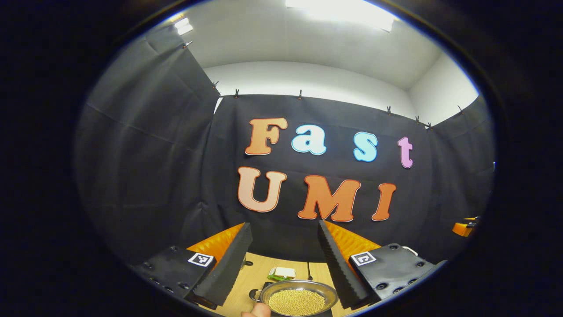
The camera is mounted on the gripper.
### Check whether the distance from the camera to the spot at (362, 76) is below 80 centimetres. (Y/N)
N.

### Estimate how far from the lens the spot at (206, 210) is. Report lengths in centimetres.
About 83.2 centimetres.

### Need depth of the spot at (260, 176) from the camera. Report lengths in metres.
Depth: 0.916 metres.

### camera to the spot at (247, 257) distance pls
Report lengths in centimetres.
That's 68.6 centimetres.

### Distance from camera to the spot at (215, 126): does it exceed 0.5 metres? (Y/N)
Y.

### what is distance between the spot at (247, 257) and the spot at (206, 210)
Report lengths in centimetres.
Best guess: 46.1 centimetres.

